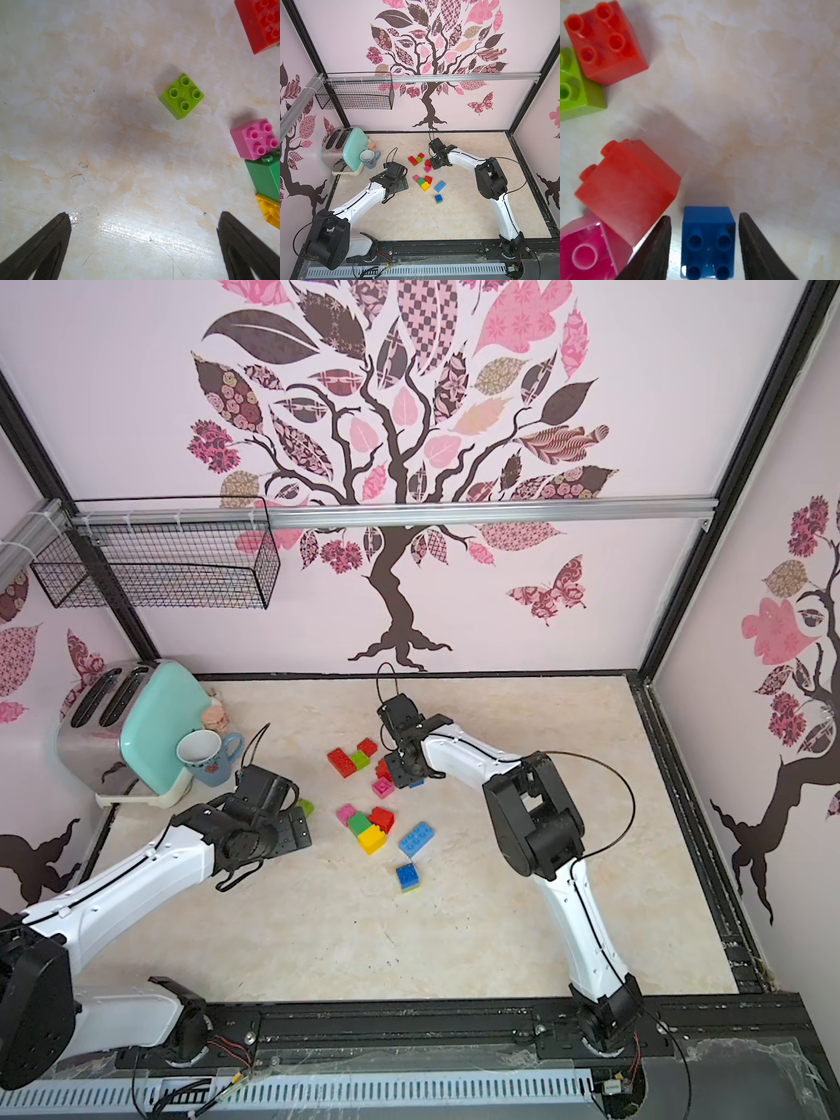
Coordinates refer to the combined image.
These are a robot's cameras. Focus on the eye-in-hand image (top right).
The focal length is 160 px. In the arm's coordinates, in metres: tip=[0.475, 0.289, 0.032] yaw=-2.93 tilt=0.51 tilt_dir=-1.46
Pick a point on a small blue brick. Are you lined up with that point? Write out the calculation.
Small blue brick: at (708, 240)
Where the gripper would land: (705, 224)
Gap right in the image ≈ 0.001 m
Gap up in the image ≈ -0.005 m
Image right, in the arm's axes = (cos(yaw), sin(yaw)) = (cos(-2.93), sin(-2.93)) = (-0.978, -0.210)
Image up, in the arm's axes = (-sin(yaw), cos(yaw)) = (0.210, -0.978)
Move = gap right · image right + gap up · image up = 0.001 · (-0.978, -0.210) + (-0.005) · (0.210, -0.978) = (-0.002, 0.005) m
Goal = tip + move = (0.475, 0.289) + (-0.002, 0.005) = (0.473, 0.294) m
Distance to move = √((-0.002)² + 0.005²) = 0.005 m
Lined up (within 0.02 m)? 0.005 < 0.02, so yes
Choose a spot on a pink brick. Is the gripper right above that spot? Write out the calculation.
Pink brick: at (583, 251)
Where the gripper would land: (705, 224)
Gap right in the image ≈ -0.070 m
Gap up in the image ≈ -0.013 m
Image right, in the arm's axes = (cos(yaw), sin(yaw)) = (cos(-2.93), sin(-2.93)) = (-0.978, -0.210)
Image up, in the arm's axes = (-sin(yaw), cos(yaw)) = (0.210, -0.978)
Move = gap right · image right + gap up · image up = -0.070 · (-0.978, -0.210) + (-0.013) · (0.210, -0.978) = (0.066, 0.027) m
Goal = tip + move = (0.475, 0.289) + (0.066, 0.027) = (0.541, 0.316) m
Distance to move = √(0.066² + 0.027²) = 0.071 m
Lined up (within 0.02 m)? 0.071 ≥ 0.02, so no
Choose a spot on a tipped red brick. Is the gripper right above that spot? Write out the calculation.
Tipped red brick: at (629, 189)
Where the gripper would land: (705, 224)
Gap right in the image ≈ -0.040 m
Gap up in the image ≈ 0.024 m
Image right, in the arm's axes = (cos(yaw), sin(yaw)) = (cos(-2.93), sin(-2.93)) = (-0.978, -0.210)
Image up, in the arm's axes = (-sin(yaw), cos(yaw)) = (0.210, -0.978)
Move = gap right · image right + gap up · image up = -0.040 · (-0.978, -0.210) + 0.024 · (0.210, -0.978) = (0.044, -0.015) m
Goal = tip + move = (0.475, 0.289) + (0.044, -0.015) = (0.519, 0.274) m
Distance to move = √(0.044² + (-0.015)²) = 0.046 m
Lined up (within 0.02 m)? 0.046 ≥ 0.02, so no
